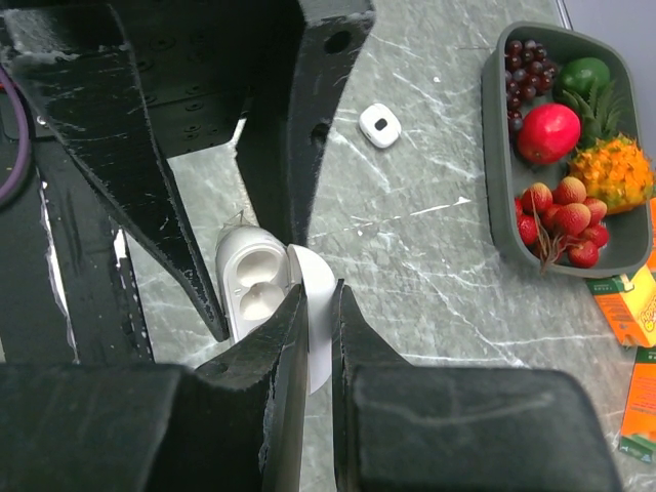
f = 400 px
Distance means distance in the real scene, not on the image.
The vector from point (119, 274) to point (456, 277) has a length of 0.400 m.
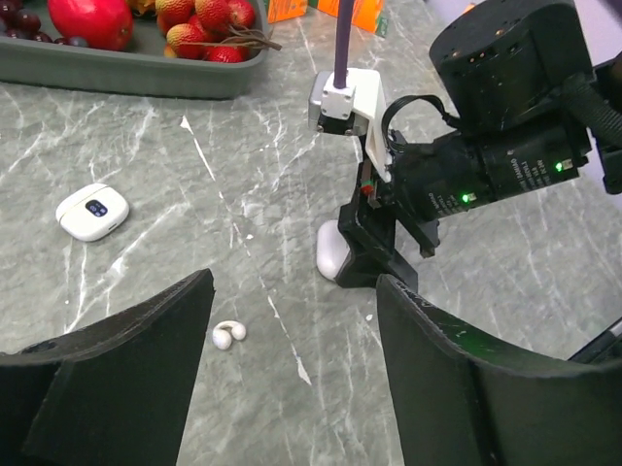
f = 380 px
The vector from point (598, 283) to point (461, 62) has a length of 0.450 m.
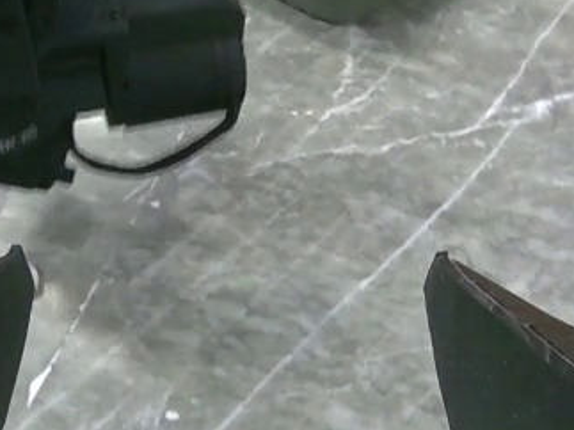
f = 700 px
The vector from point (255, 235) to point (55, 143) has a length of 0.169 m.
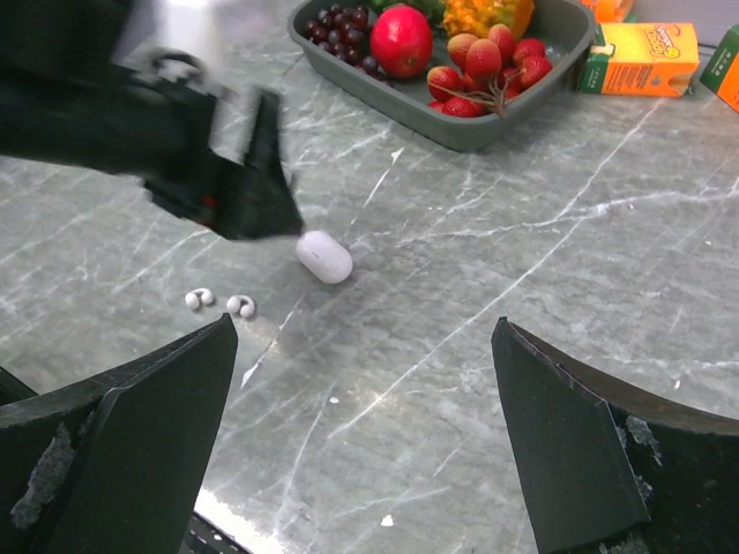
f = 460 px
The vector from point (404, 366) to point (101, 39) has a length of 0.320 m.
